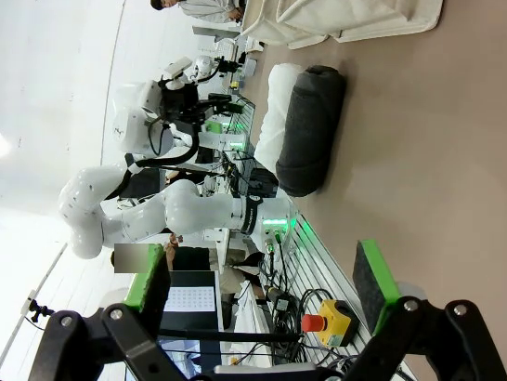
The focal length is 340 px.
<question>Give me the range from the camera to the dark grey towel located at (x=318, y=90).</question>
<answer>From the lens, the dark grey towel located at (x=318, y=90) is about 0.486 metres away.</answer>
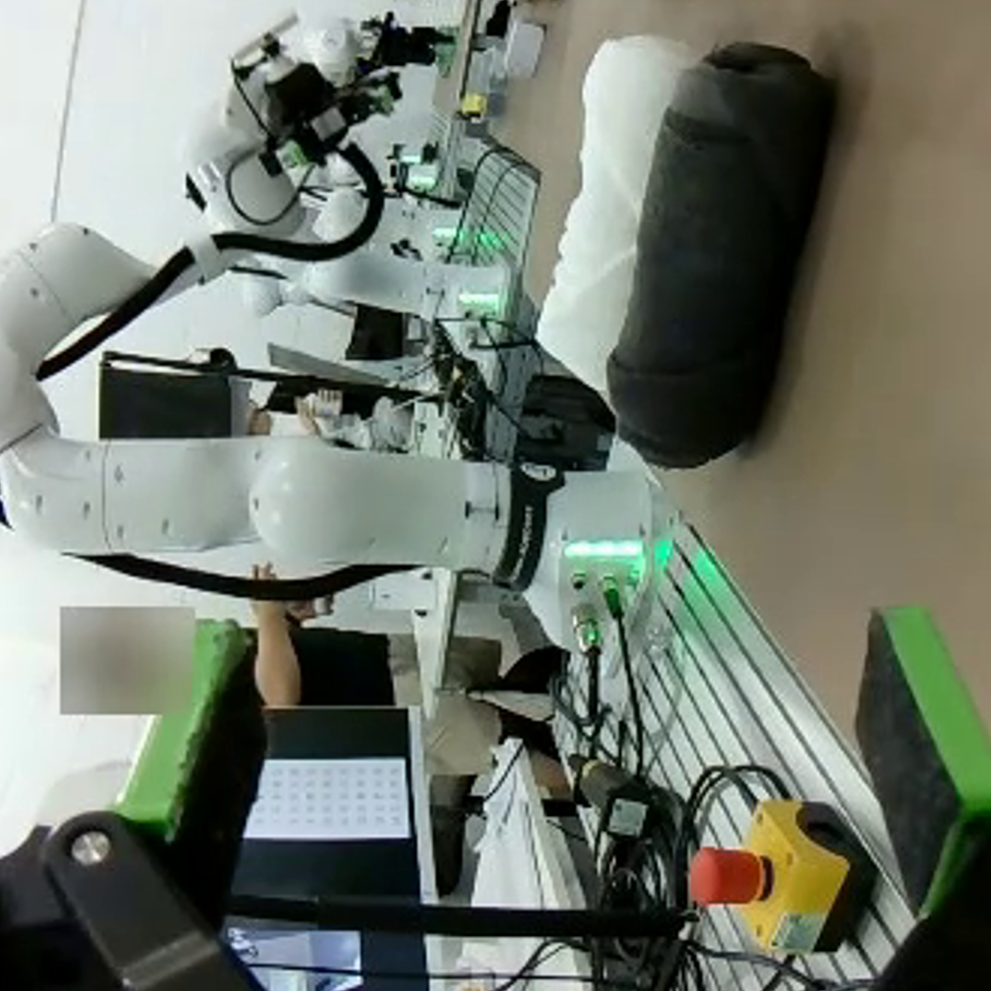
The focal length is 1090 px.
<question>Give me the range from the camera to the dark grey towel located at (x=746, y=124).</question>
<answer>From the lens, the dark grey towel located at (x=746, y=124) is about 0.486 metres away.</answer>
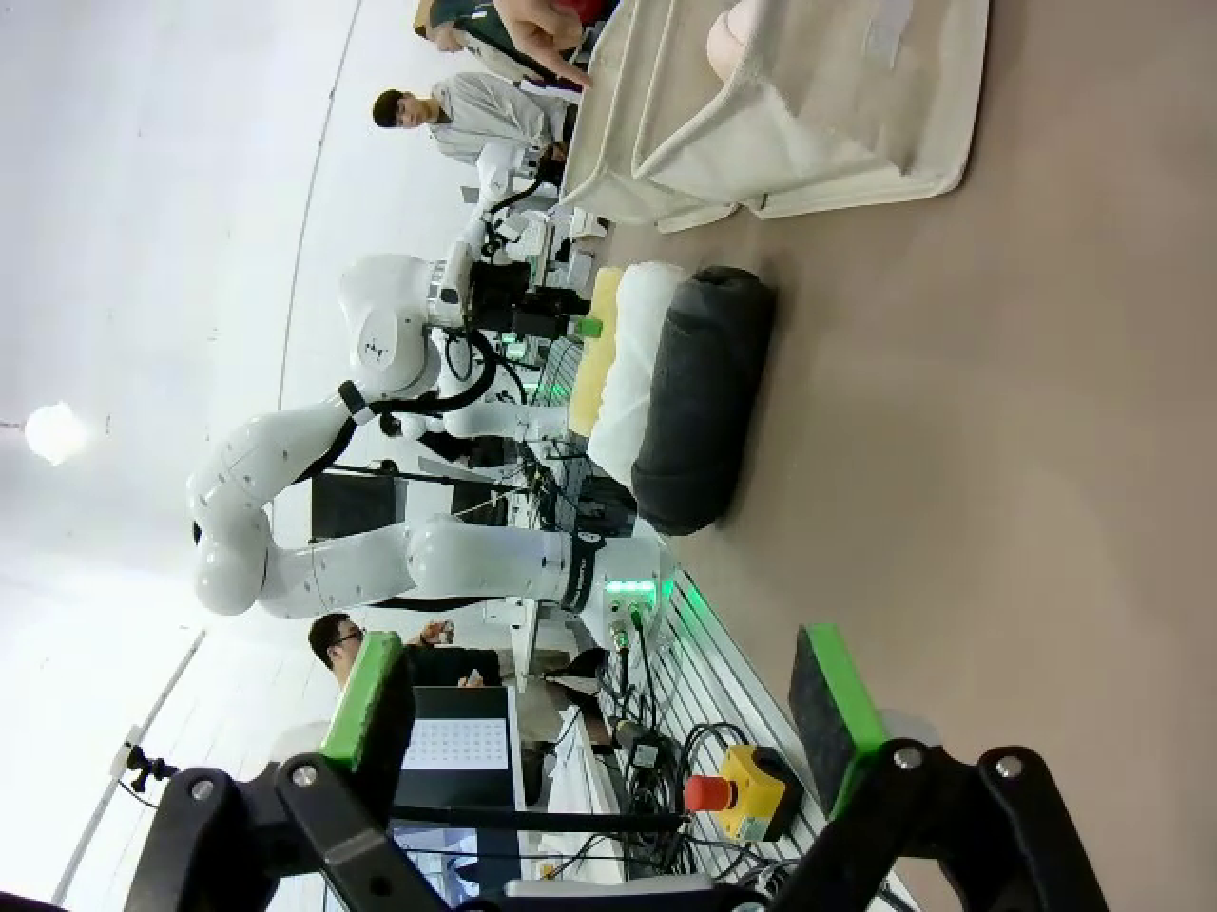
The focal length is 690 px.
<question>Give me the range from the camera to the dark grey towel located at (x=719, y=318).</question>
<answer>From the lens, the dark grey towel located at (x=719, y=318) is about 0.486 metres away.</answer>
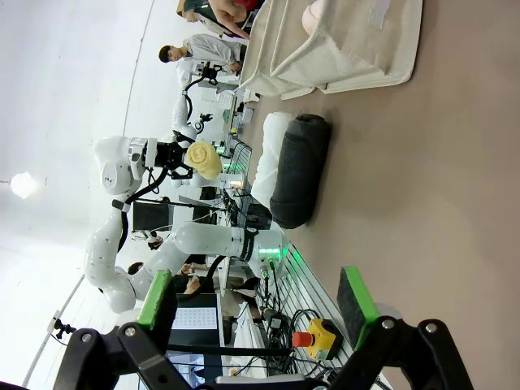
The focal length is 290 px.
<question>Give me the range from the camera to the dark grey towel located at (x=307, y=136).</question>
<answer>From the lens, the dark grey towel located at (x=307, y=136) is about 0.486 metres away.</answer>
